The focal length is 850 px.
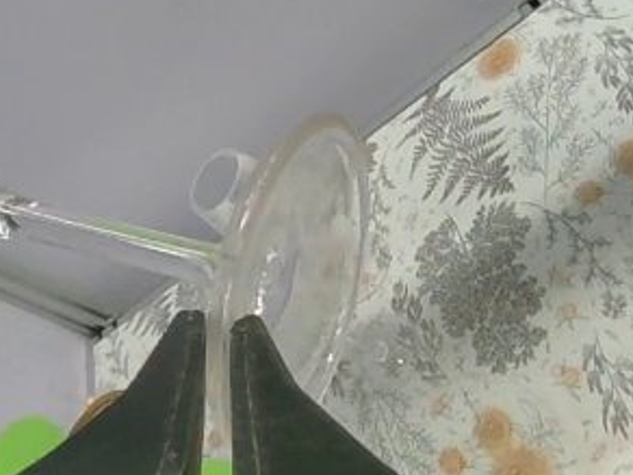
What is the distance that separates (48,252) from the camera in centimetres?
98.1

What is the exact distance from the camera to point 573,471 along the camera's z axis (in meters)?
0.562

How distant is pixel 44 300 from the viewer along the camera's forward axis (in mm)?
1017

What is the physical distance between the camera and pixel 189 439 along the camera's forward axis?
93 millimetres

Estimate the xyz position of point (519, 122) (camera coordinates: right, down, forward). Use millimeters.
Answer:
(166, -95, 714)

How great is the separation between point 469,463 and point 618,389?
0.387ft

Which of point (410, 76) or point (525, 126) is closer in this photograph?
point (525, 126)

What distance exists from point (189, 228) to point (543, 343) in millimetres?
498

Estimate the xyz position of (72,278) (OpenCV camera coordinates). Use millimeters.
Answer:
(-303, 51, 1023)

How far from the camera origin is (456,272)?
69.4cm

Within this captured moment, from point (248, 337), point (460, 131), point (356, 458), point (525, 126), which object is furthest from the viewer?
point (460, 131)

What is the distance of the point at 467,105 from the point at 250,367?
67.6 centimetres

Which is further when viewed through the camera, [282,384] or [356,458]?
[282,384]

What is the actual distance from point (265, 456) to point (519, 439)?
0.544 m

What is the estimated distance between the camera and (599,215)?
62.8 cm

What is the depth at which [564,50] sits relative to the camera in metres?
0.714

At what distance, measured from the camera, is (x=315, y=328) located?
0.184 meters

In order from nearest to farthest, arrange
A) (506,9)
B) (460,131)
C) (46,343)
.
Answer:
(460,131)
(506,9)
(46,343)

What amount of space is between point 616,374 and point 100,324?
68.4 centimetres

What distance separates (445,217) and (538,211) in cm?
8.7

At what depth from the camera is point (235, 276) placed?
157 mm

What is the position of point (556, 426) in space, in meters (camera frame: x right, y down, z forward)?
(0.160, 0.127, 0.584)
